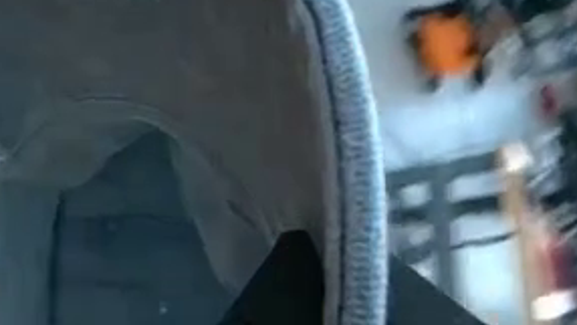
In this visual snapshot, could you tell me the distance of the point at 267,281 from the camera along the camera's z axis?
0.275 ft

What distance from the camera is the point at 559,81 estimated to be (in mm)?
5321

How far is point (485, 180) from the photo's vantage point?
302.3 cm

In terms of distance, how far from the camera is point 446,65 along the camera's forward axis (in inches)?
190.12

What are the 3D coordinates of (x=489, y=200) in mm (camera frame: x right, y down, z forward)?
(925, 176, 3056)

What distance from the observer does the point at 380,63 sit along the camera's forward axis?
4222 millimetres

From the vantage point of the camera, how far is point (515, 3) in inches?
226.57

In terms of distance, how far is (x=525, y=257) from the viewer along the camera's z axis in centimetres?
262.5

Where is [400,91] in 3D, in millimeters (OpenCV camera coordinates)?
(757, -483, 4464)

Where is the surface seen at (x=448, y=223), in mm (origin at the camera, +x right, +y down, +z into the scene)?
(685, 259, 2835)

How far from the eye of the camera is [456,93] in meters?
5.438

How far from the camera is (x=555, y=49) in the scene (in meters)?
5.420
